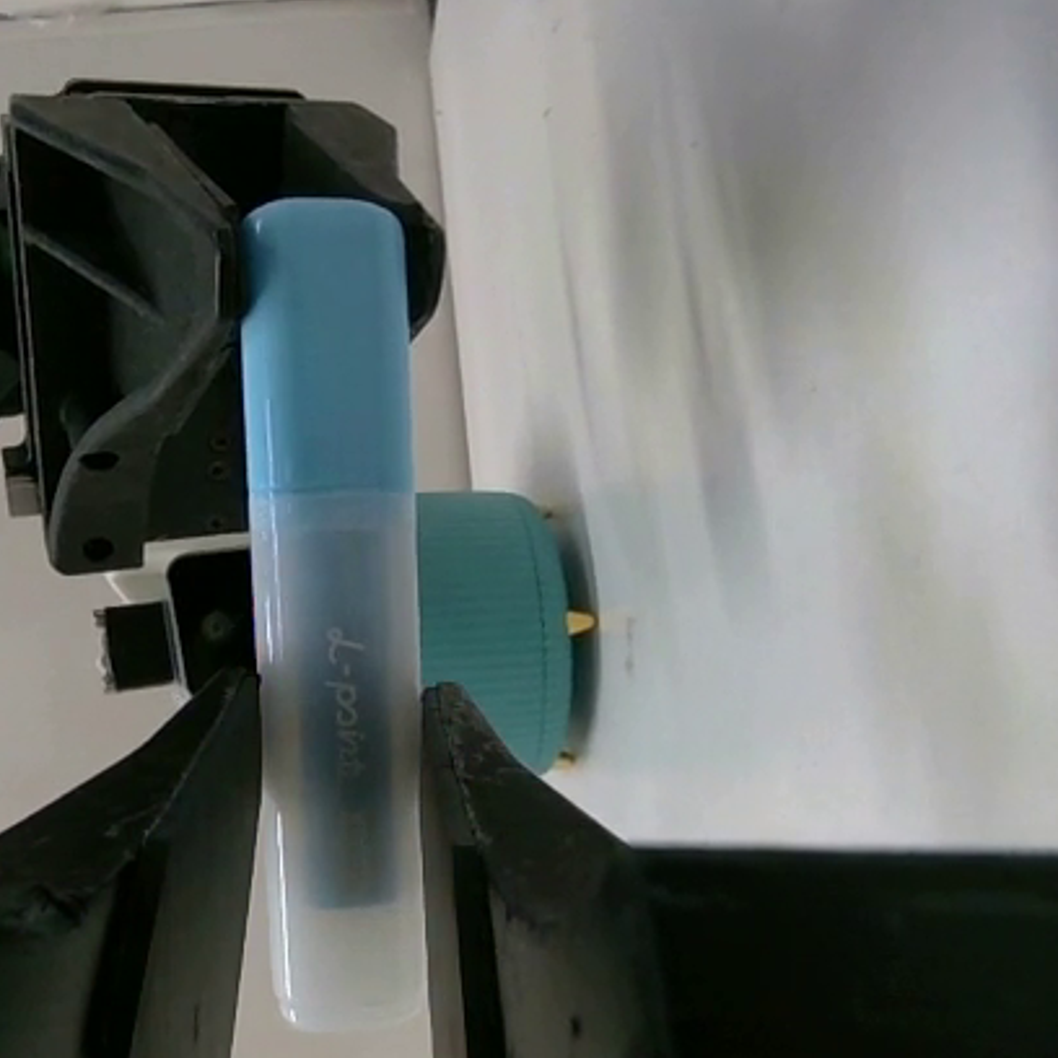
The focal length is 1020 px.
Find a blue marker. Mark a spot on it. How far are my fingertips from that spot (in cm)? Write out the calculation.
Where the fingertips would meet: pixel (339, 699), depth ≈ 14.9 cm
Blue marker: pixel (325, 328), depth ≈ 13.3 cm
Ahead = object depth − fingertip depth = 13.3 − 14.9 = -1.6 cm
Right of the fingertips ≈ -0.1 cm
Down from the fingertips ≈ -5.0 cm
Total distance = √(ahead² + right² + down²) = √((-1.6)² + (-0.1)² + (-5.0)²) = 5.3 cm
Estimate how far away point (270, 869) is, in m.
0.147
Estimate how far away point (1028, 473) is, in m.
0.181
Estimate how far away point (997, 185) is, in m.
0.186
